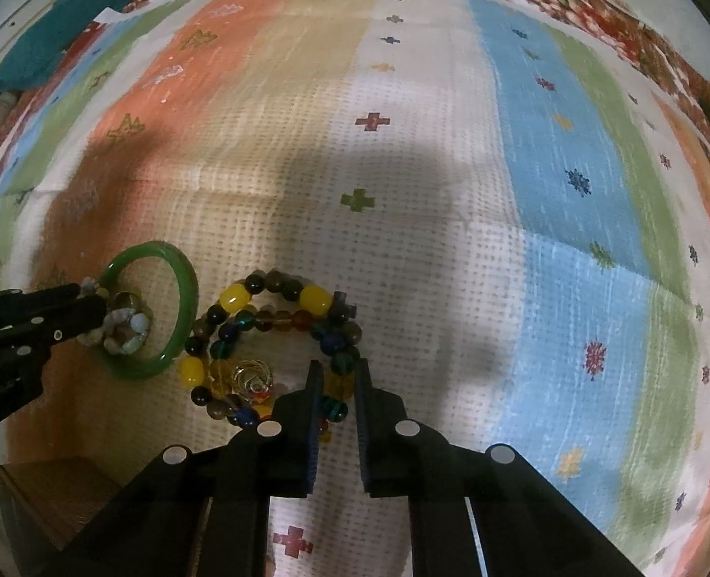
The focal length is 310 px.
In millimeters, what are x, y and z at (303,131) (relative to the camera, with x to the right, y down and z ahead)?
(-29, -92, 160)

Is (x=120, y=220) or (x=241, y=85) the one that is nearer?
(x=120, y=220)

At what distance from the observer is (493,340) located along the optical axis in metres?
0.127

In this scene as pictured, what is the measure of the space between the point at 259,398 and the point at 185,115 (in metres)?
0.191

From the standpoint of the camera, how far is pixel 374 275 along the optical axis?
0.446 ft

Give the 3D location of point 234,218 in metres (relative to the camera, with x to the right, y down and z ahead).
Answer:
(-0.060, -0.036, 0.144)

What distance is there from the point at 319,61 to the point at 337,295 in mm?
179

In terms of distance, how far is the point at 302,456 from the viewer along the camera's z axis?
0.069 metres

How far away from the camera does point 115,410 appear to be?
0.118m

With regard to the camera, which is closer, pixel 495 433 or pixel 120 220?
pixel 495 433

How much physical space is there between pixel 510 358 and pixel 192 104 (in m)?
0.254

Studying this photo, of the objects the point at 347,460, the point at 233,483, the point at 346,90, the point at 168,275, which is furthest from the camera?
the point at 346,90

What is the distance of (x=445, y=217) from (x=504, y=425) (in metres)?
0.103

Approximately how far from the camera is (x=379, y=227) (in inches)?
5.59

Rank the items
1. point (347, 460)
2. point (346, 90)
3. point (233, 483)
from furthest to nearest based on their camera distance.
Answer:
point (346, 90)
point (347, 460)
point (233, 483)

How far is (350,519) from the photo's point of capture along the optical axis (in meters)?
0.107

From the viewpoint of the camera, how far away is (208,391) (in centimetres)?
12.1

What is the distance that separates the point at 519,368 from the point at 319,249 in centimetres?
10.8

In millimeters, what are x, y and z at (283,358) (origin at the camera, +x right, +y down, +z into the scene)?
(-31, 30, 128)

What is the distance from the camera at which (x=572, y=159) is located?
0.530 ft

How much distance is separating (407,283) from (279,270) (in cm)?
5.8

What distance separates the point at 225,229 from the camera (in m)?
0.143

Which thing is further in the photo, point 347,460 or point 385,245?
point 385,245
